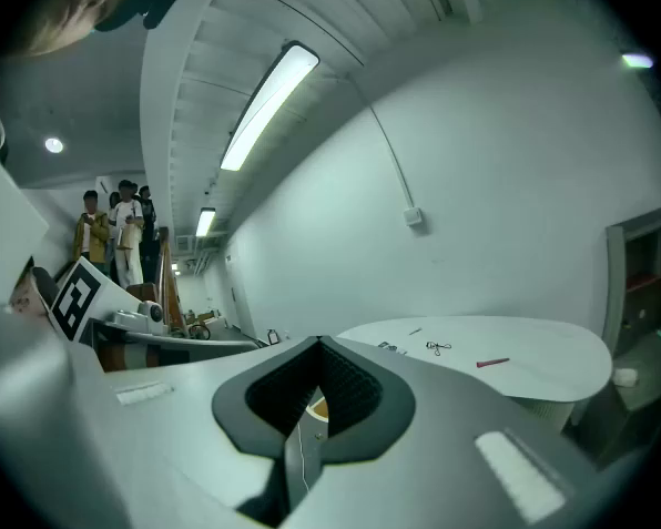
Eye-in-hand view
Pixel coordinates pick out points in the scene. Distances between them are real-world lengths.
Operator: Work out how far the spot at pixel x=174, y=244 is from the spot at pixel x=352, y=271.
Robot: 390 cm.
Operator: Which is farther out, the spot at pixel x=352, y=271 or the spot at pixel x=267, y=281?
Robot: The spot at pixel x=267, y=281.
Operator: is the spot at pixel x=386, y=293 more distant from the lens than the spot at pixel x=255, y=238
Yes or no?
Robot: No.
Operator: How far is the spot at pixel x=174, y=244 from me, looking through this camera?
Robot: 281 cm.
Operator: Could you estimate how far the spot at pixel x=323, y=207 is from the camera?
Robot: 131 cm.
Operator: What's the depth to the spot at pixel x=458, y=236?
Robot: 74 cm.
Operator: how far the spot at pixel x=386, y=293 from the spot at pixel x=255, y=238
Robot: 189 cm.
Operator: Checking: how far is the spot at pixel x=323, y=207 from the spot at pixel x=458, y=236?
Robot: 97 cm.
